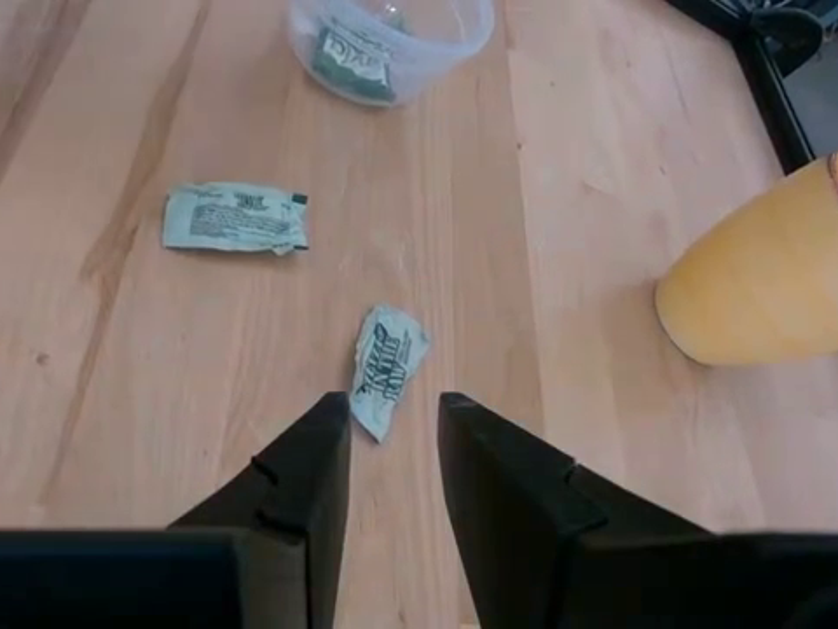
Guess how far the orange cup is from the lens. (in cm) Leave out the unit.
26.1
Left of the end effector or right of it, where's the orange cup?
right
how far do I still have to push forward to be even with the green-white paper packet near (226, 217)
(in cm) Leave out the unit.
12.4
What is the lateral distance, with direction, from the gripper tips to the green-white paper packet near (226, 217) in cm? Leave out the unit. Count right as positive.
-5.5
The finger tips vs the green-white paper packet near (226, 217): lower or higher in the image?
lower
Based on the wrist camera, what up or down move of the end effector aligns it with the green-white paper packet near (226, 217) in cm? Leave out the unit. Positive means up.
1.5
